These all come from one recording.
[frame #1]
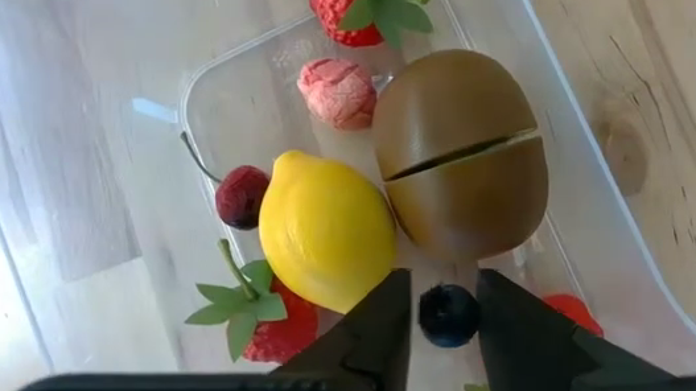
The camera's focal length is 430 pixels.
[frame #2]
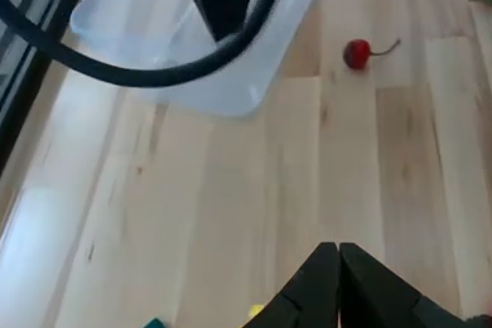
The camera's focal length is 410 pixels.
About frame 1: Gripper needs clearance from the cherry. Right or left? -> Right.
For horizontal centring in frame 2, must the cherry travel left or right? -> Left.
